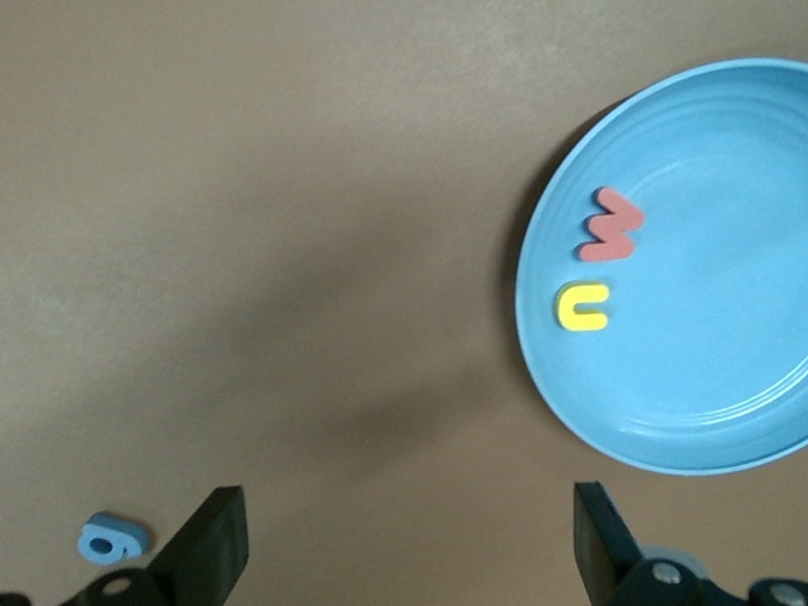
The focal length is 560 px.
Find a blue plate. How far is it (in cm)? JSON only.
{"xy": [711, 287], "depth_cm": 27.6}
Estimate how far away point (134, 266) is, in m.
0.26
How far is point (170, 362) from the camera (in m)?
0.27
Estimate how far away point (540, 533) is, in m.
0.31
